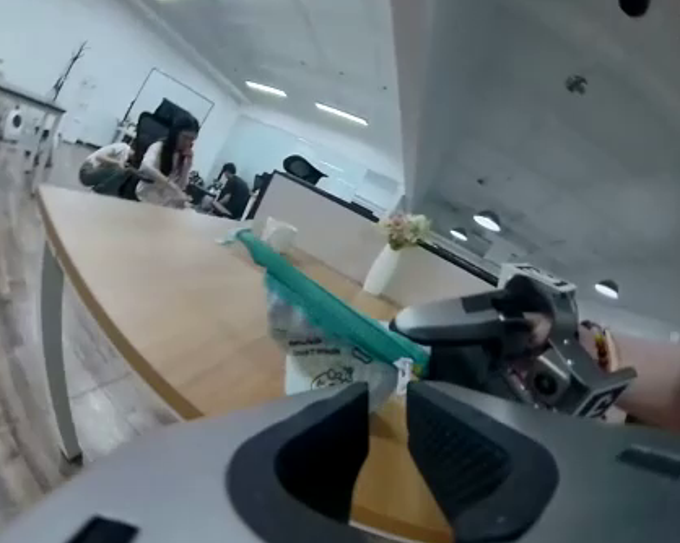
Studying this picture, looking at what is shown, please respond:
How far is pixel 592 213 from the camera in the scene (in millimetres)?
3110

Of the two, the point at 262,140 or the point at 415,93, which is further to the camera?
the point at 262,140

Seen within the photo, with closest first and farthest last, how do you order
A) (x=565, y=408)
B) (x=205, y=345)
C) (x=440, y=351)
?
(x=565, y=408) < (x=440, y=351) < (x=205, y=345)

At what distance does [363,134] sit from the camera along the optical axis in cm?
532.3

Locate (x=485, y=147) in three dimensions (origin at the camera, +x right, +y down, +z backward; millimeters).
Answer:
(2507, -2233, -3555)

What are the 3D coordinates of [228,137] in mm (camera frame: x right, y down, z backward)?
(-3041, -3481, -5901)

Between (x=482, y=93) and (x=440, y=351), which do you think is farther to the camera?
(x=482, y=93)

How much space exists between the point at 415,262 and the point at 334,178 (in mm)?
5188

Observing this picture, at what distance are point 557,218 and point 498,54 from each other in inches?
154.37

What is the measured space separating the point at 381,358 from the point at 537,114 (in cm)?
397.4

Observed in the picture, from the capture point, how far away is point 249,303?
1.293ft

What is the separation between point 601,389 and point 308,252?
973 millimetres

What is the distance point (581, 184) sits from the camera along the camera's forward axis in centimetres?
276.5

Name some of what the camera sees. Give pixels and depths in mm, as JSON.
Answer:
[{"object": "teal zipper", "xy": [324, 308], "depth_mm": 164}]

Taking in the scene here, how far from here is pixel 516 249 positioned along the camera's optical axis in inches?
226.32

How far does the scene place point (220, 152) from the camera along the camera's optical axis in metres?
5.950

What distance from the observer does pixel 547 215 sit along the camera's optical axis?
13.720 feet

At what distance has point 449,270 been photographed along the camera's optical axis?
859 millimetres
